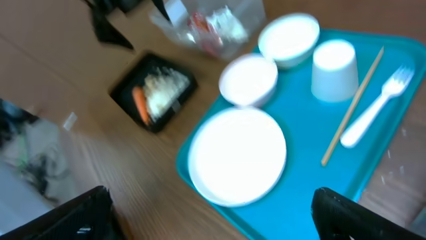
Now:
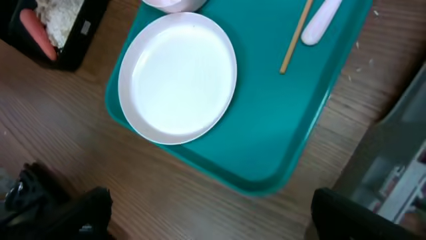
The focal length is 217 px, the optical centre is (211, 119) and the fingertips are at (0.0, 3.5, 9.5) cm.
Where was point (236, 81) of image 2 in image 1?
[285, 164]
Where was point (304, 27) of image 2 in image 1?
[343, 132]
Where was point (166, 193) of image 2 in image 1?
out of view
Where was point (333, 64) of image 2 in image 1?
[366, 165]
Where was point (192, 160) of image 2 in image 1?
[236, 222]
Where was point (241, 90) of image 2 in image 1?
[288, 173]
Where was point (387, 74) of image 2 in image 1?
[417, 182]
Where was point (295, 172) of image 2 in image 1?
out of view
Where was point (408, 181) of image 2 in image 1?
out of view
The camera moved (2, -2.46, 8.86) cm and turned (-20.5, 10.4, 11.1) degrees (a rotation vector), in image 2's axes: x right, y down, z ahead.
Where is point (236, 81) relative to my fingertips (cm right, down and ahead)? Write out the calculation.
In image 1: (285, 164)
Lens distortion: small
Corrected for the turn = (285, 164) rotated by (20.5, -10.4, -11.1) degrees = (243, 75)
Disparity in x = 243 - 236 = 7 px, too small to triangulate
Depth ≈ 26.9 cm
Right of the camera = (x - centre x) · depth / focal length = (236 - 211) · 26.9 / 217 = 3.1 cm
Down from the camera = (y - centre y) · depth / focal length = (81 - 119) · 26.9 / 217 = -4.7 cm
From the fingertips = (right, down, depth) - fingertips = (3.1, -4.7, 26.9) - (0.0, 3.5, 9.5) = (3.1, -8.2, 17.4) cm
Between the fingers? no
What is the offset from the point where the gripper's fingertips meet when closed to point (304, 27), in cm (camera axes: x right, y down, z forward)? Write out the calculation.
In image 1: (343, 132)
Lens distortion: small, but there's too little parallax to triangulate reliably
Depth ≈ 26.4 cm
Right of the camera ≈ 11.5 cm
Down from the camera ≈ -11.2 cm
From the fingertips = (right, down, depth) - fingertips = (11.5, -11.2, 26.4) - (0.0, 3.5, 9.5) = (11.5, -14.7, 16.9) cm
Between the fingers? no
